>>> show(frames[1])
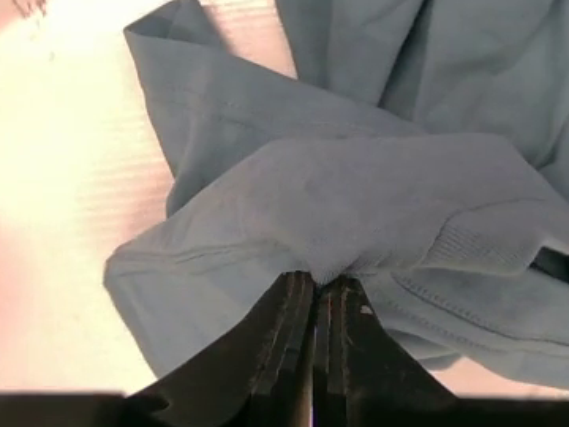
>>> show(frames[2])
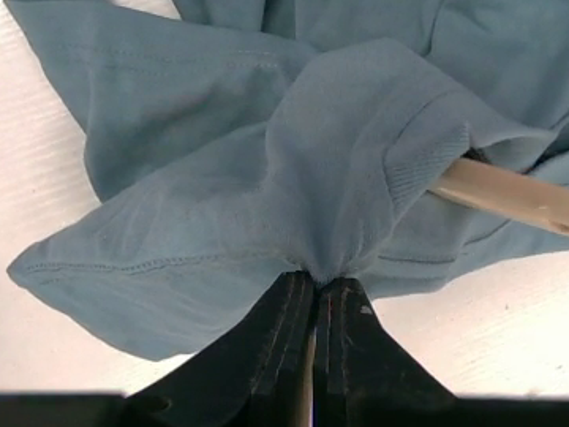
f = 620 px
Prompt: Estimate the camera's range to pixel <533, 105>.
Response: Roughly 0.245 m.

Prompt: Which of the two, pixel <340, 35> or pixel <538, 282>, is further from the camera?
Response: Pixel <538, 282>.

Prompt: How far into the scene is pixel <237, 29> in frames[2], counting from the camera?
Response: Roughly 0.250 m.

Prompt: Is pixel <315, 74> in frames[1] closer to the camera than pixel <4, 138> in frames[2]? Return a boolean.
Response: True

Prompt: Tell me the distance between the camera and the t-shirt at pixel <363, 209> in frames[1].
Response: Roughly 0.173 m.

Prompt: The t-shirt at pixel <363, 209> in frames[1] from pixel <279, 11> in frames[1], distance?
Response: Roughly 0.111 m.

